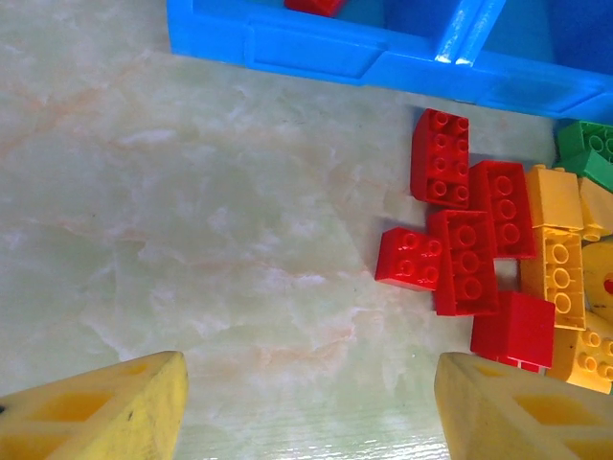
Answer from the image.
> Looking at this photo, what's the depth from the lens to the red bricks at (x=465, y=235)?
23.5 centimetres
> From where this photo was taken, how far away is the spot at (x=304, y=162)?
23.6 centimetres
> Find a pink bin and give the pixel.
not in the image
